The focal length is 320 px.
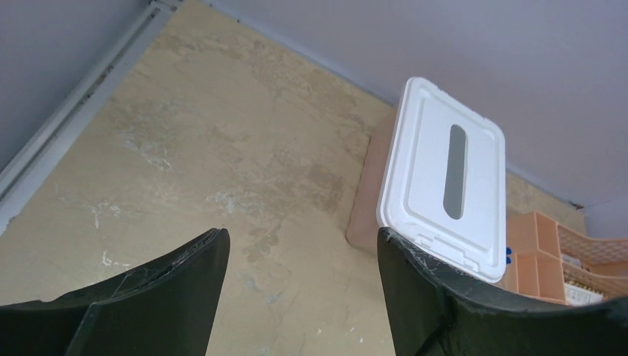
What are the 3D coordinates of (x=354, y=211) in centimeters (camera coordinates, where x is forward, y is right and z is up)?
(54.8, 6.1, -5.1)

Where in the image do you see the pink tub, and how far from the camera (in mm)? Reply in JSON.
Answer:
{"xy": [366, 201], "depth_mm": 498}

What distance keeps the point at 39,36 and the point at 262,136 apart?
306mm

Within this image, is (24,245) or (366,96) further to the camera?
(366,96)

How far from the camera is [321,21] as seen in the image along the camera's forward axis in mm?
592

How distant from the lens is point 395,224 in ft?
1.305

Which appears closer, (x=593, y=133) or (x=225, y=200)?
(x=225, y=200)

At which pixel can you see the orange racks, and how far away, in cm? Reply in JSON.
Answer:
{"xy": [549, 253], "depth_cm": 63.3}

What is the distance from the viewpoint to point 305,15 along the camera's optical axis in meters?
0.590

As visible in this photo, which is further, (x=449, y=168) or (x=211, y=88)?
(x=211, y=88)

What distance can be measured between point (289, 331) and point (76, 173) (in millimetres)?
353

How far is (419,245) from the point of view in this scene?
1.311 feet

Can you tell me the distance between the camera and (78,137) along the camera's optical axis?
42.4 cm

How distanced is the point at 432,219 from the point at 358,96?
346mm

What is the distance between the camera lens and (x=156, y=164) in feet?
1.486

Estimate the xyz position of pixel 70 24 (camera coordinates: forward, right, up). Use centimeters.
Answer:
(42.0, -33.1, 20.9)

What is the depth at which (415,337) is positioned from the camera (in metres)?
0.092

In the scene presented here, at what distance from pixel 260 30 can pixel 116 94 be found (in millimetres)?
296

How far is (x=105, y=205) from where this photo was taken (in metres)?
0.408
